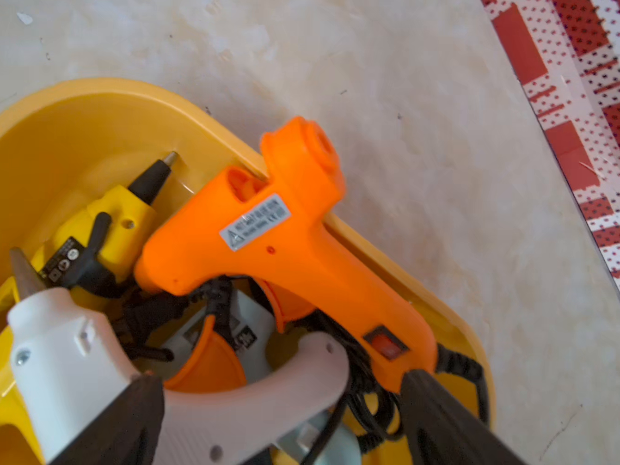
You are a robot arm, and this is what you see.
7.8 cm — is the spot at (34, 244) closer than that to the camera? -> Nope.
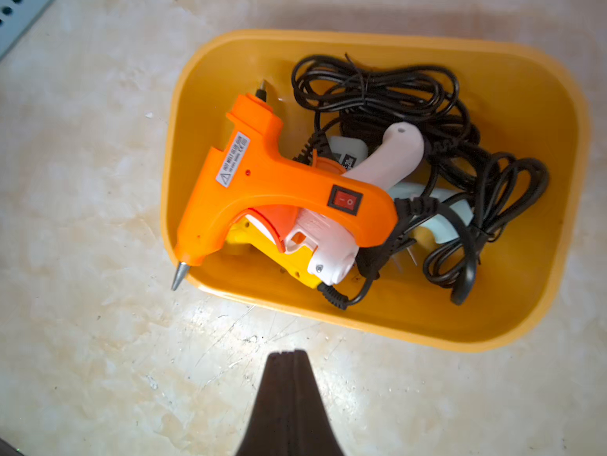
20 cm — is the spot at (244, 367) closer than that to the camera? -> Nope.
